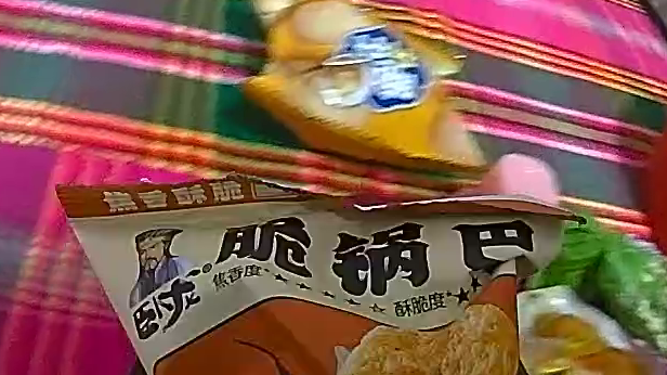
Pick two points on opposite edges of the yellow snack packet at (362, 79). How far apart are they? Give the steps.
True span ≈ 5.7 cm
Edge pixels: (343, 154), (378, 19)
Apparent span = √((378 − 343)² + (154 − 19)²) = 139 px
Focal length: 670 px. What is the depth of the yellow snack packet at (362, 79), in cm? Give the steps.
Depth = focal length × true span / apparent span = 670 × 5.7 / 139 = 27.5 cm
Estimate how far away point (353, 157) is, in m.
0.285
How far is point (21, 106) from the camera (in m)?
0.252
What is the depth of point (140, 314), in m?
0.097
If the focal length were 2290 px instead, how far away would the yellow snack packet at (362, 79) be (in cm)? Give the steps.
Depth = focal length × true span / apparent span = 2290 × 5.7 / 139 = 93.9 cm
